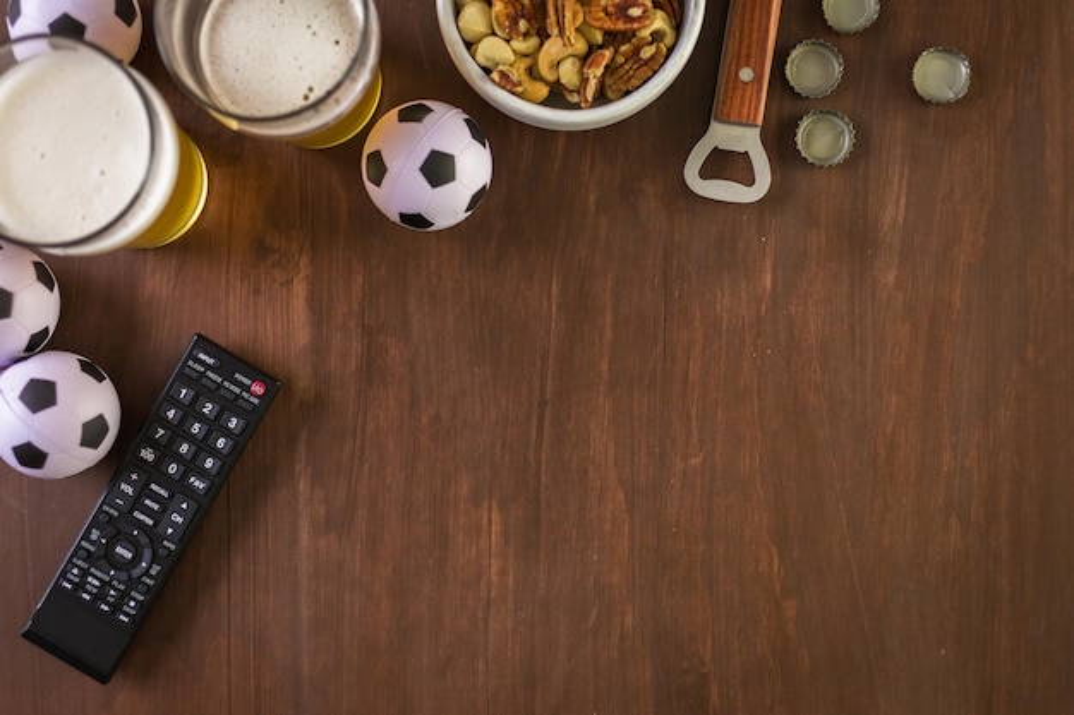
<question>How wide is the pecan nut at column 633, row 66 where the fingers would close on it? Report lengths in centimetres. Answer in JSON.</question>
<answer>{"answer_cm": 2.0}</answer>
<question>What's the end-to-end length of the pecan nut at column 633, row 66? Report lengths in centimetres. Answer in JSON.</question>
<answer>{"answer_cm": 3.8}</answer>
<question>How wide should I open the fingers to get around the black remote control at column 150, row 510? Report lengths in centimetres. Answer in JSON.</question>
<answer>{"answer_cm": 5.0}</answer>
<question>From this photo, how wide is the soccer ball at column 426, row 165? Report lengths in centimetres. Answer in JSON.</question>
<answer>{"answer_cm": 6.2}</answer>
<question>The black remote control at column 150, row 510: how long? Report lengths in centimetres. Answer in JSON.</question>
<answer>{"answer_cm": 17.6}</answer>
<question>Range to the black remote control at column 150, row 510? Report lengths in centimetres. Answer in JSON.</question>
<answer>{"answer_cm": 81.1}</answer>
